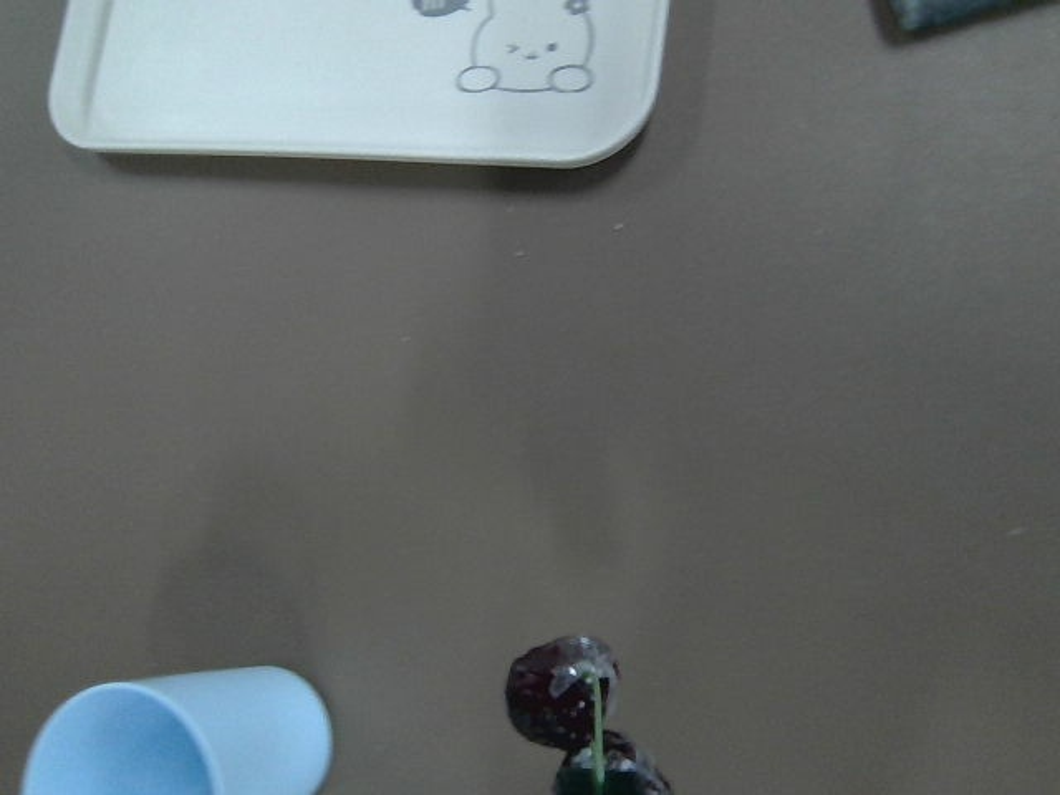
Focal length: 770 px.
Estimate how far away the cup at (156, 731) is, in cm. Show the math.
Actual size ~ 9.9 cm
Opposite edges: (42, 731), (330, 731)
Size in pixels = 330 - 42 = 288 px
Depth = focal length * actual size / size in pixels = 770 * 9.9 / 288 = 26.5 cm
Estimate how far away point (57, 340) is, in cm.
37.7
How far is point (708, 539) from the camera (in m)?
0.280
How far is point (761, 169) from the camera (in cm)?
29.2
